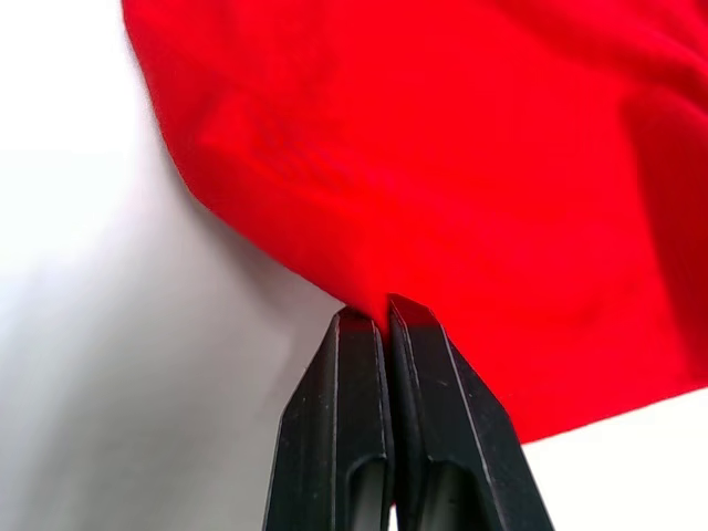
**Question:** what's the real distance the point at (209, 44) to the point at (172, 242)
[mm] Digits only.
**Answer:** 61

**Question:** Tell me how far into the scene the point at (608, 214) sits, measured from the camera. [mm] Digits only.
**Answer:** 143

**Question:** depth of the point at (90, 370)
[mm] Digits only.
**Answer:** 102

